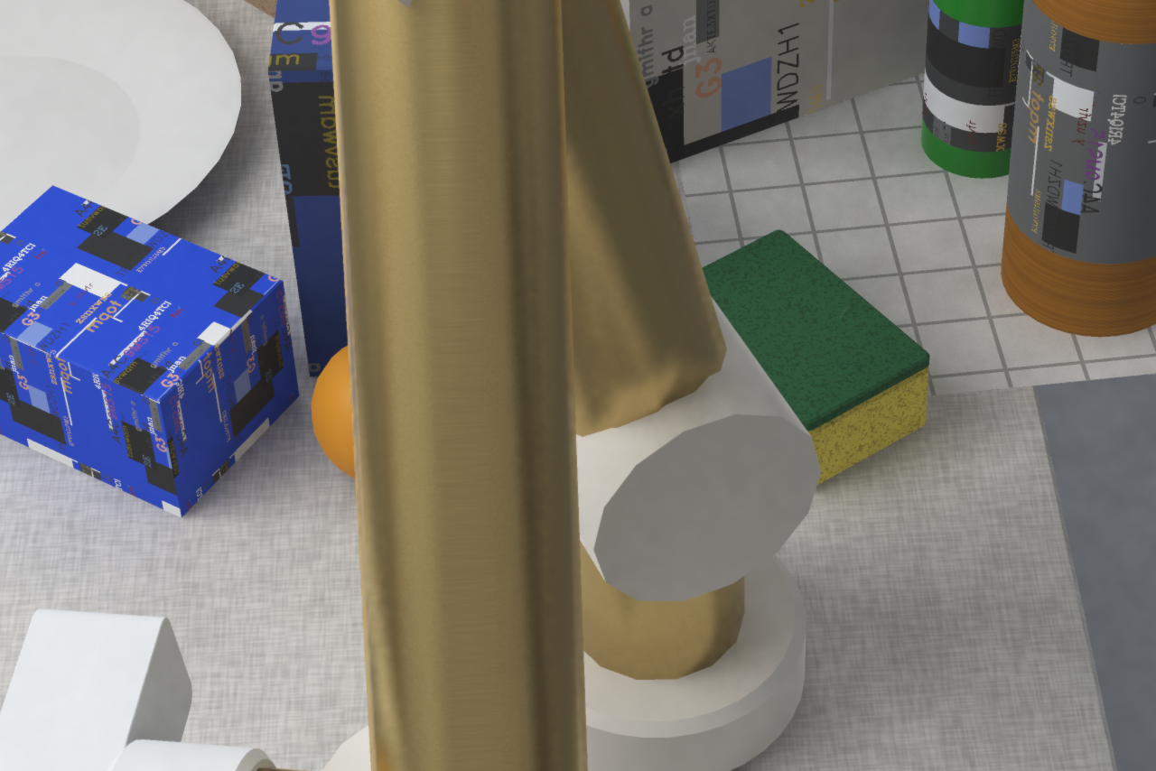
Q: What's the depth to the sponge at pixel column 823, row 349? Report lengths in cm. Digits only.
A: 114.4
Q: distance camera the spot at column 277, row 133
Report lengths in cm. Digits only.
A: 111.0
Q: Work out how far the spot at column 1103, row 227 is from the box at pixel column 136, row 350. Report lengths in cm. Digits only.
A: 38.0
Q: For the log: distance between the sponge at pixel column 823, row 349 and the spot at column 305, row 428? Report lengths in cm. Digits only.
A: 21.0
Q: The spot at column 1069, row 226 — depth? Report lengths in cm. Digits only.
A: 116.4
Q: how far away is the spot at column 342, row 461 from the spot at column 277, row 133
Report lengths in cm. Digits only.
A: 12.8
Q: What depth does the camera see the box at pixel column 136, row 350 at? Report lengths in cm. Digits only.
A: 112.0
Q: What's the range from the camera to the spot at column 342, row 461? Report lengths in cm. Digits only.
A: 113.0
